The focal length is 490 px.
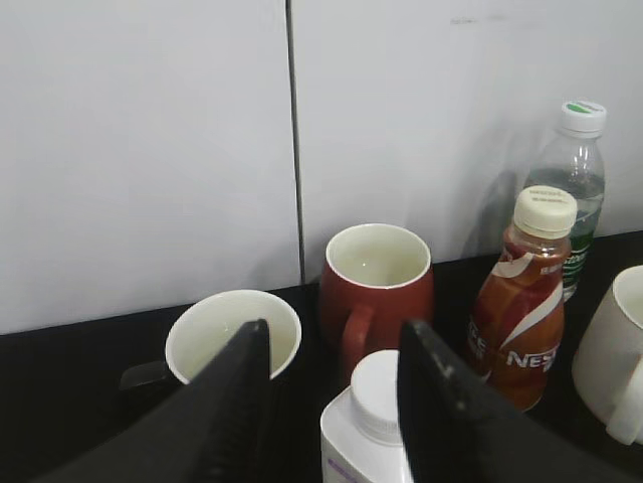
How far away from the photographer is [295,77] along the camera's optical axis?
1.179 ft

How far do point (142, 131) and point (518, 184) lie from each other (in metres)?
0.33

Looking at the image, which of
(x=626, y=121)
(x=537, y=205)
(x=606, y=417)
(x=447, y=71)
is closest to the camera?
(x=537, y=205)

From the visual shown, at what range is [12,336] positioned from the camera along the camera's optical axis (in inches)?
15.60

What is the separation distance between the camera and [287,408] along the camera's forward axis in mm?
338

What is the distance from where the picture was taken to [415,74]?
37.8 cm

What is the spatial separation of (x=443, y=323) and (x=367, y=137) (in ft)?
0.54

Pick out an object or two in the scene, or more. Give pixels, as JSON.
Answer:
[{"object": "black cup", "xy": [231, 333]}]

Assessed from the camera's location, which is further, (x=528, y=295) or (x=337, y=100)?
(x=337, y=100)

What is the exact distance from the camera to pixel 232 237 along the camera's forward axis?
16.36 inches

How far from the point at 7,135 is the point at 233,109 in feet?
0.49

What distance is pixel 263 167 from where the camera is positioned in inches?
15.36

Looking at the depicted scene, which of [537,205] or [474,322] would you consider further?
[474,322]

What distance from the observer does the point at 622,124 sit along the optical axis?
0.45 metres

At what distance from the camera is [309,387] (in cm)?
35.2

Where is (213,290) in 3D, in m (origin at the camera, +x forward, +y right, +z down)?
(0.436, -0.096, 0.058)

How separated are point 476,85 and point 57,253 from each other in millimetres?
351

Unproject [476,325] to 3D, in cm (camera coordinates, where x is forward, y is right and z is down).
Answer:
(32.2, 10.0, 6.5)
